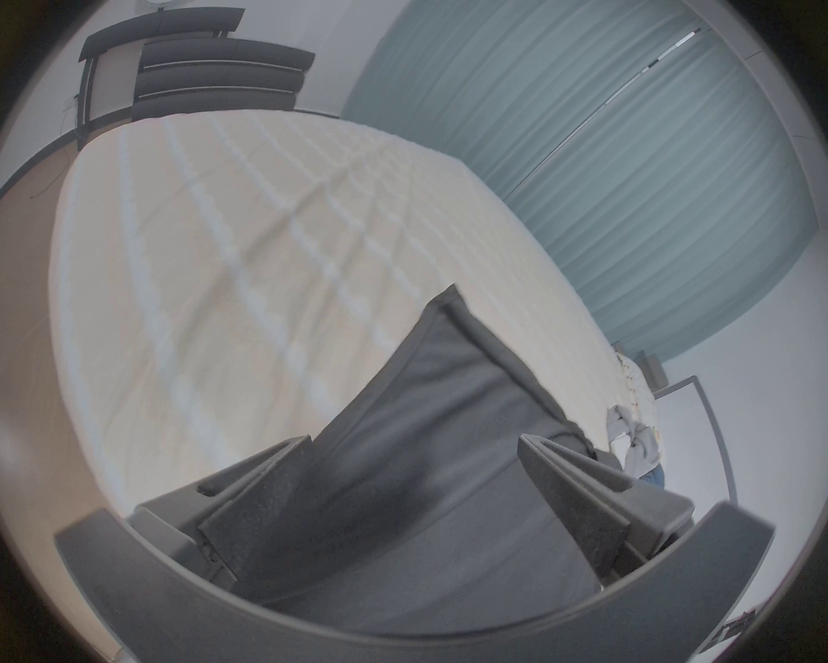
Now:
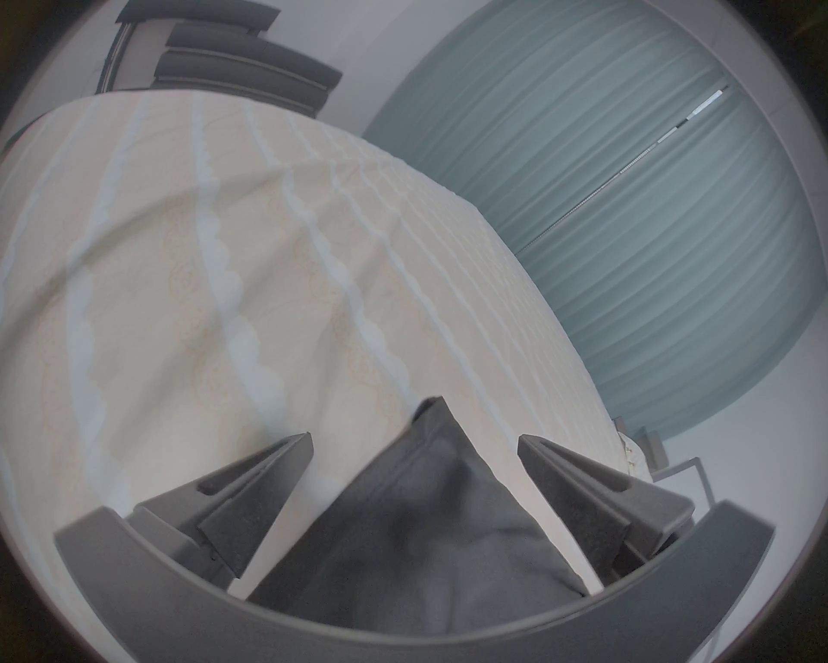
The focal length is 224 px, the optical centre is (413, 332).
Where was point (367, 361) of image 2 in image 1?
[417, 251]
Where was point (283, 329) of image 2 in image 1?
[385, 238]
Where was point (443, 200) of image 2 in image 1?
[435, 162]
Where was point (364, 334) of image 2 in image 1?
[413, 241]
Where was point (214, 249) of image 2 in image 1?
[345, 210]
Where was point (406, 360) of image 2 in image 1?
[433, 253]
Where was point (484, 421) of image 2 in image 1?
[476, 284]
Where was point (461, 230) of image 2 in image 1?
[452, 185]
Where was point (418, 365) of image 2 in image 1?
[438, 255]
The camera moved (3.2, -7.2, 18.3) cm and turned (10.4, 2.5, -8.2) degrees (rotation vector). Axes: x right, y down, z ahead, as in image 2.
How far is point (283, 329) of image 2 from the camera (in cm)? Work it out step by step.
Same point in image 1: (385, 238)
Lens distortion: too large to triangulate
Estimated depth: about 10.5 cm
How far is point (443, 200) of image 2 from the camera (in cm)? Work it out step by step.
Same point in image 1: (435, 162)
Lens distortion: too large to triangulate
Estimated depth: about 55.6 cm
